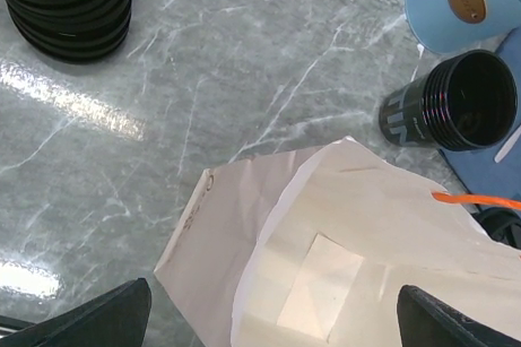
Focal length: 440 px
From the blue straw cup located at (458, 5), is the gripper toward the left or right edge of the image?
left
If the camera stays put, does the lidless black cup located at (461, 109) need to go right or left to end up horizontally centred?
left
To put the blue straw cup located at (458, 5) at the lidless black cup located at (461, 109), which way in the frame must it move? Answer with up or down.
down
